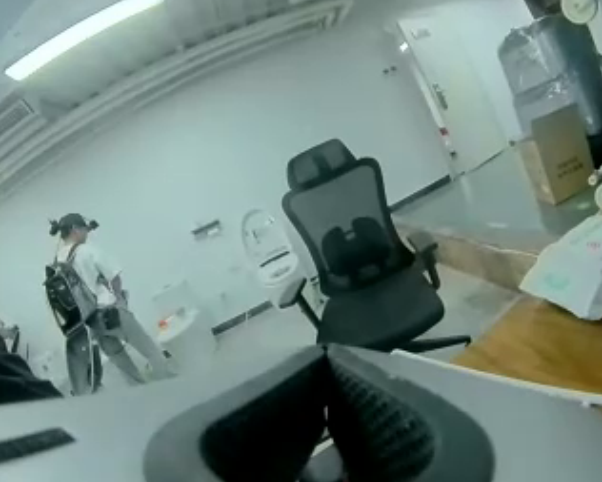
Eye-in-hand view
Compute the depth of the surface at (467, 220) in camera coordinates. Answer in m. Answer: Estimated at 1.88 m.
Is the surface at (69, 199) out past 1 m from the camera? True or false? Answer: True
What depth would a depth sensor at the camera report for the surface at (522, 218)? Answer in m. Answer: 1.43 m from the camera.
